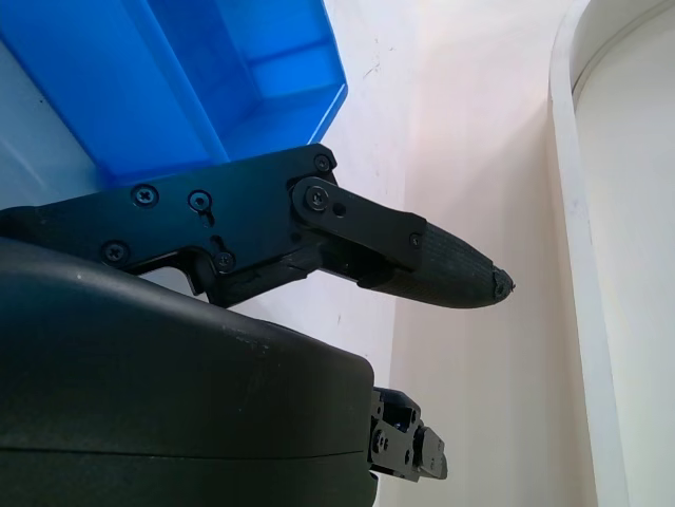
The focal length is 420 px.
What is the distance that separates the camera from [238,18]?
25.5 cm

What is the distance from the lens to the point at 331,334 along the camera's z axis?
0.414m

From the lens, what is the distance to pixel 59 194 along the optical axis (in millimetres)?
168

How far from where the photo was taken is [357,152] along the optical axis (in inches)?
18.68

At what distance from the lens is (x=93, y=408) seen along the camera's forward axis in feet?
0.169

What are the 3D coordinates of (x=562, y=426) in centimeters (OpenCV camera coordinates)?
(29.2, 23.1, 55.4)

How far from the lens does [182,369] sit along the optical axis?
0.059m

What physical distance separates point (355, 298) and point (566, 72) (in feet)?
1.551

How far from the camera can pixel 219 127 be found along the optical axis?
0.851 feet

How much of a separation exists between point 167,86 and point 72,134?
6.8 centimetres

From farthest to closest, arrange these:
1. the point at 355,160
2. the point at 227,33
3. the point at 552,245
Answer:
the point at 552,245, the point at 355,160, the point at 227,33

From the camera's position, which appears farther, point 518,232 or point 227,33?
point 518,232

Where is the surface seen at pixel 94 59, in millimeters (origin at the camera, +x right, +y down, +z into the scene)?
(-85, -66, 139)

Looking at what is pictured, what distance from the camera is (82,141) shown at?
0.565ft

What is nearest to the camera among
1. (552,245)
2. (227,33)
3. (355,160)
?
(227,33)

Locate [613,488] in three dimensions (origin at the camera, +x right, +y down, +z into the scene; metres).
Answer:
(0.274, 0.240, 0.422)

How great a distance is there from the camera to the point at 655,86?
0.636 meters

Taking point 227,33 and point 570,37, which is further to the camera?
point 570,37

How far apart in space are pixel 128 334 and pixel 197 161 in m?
0.111

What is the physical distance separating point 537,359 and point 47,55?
2.045 feet

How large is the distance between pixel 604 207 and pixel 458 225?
0.213m

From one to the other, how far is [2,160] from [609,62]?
81.3cm

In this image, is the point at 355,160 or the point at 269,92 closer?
the point at 269,92
